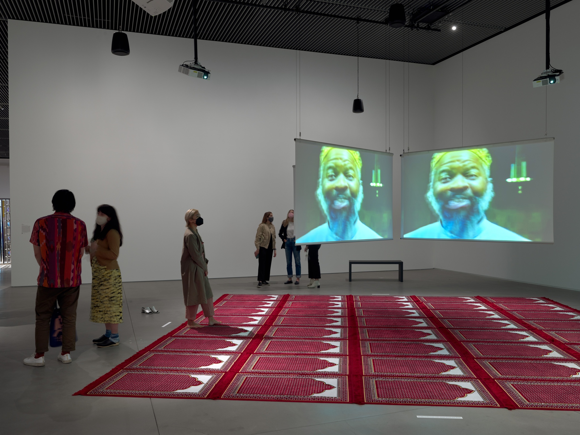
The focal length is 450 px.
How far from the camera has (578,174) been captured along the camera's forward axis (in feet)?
25.8

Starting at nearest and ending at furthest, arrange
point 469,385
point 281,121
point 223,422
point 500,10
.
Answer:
point 223,422
point 469,385
point 500,10
point 281,121

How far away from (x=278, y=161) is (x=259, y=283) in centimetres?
300

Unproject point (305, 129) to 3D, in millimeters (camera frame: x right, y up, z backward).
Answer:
(359, 2036, -10359)

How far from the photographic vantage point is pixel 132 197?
29.8ft

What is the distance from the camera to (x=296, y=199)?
663 cm

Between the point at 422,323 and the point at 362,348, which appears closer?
the point at 362,348

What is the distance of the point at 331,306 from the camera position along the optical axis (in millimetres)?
6461

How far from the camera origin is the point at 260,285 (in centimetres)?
845

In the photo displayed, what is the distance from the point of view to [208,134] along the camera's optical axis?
959 cm

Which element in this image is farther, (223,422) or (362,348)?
(362,348)

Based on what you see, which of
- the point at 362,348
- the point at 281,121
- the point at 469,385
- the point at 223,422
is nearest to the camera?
the point at 223,422

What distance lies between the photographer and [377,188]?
326 inches

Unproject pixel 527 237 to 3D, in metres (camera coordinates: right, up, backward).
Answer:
(4.09, -0.34, -7.68)

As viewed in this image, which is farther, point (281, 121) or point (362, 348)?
point (281, 121)

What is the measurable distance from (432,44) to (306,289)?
6.49 metres

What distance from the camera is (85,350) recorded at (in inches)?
171

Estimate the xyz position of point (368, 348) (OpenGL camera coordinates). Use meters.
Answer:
(0.77, -1.29, -4.39)

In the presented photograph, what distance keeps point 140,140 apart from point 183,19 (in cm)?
253

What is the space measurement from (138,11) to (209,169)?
3.27 metres

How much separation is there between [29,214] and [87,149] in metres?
1.65

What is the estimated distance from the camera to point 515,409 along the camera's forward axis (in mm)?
2975

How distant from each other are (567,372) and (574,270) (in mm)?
5066
